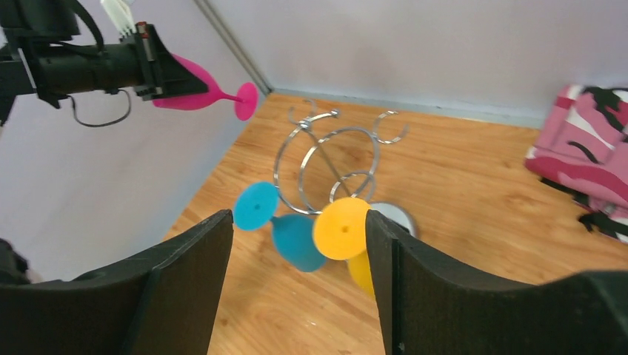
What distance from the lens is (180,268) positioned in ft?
0.29

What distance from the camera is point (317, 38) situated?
2.422 feet

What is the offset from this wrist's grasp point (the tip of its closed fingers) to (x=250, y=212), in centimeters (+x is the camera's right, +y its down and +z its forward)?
(-7.6, 3.1, 28.6)

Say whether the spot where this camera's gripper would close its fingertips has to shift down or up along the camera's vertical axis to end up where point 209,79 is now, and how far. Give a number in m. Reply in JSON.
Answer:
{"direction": "up", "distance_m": 0.177}

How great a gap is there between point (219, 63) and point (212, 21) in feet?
0.37

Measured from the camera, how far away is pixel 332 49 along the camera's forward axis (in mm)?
741

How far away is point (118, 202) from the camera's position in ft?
2.66

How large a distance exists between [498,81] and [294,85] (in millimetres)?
567

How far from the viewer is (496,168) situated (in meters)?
0.56

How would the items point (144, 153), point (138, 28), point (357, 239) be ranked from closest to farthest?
point (357, 239), point (138, 28), point (144, 153)

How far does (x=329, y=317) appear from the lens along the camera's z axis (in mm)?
548

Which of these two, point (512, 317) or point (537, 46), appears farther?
point (537, 46)

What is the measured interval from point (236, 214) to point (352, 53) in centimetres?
47.6

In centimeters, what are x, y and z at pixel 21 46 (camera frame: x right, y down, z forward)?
(-30.9, -13.8, 33.8)

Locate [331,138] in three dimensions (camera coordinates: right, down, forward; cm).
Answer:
(5.0, -9.1, 78.8)

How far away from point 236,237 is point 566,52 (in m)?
0.70

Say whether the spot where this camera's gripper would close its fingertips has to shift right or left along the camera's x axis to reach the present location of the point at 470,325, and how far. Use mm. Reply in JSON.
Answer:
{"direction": "right", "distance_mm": 33}

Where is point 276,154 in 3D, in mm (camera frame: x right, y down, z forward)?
(-91, -57, 846)

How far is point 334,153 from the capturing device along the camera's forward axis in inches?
29.76

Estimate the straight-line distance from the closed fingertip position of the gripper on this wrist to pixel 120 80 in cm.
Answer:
38.9

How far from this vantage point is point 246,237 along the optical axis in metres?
0.73

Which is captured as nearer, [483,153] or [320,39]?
[483,153]

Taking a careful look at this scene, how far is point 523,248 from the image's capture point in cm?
47.8

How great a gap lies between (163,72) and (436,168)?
0.50m

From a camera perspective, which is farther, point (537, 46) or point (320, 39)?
point (320, 39)

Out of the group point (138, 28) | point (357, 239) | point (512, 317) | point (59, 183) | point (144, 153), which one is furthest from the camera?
point (144, 153)

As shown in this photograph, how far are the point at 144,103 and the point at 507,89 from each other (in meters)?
0.81
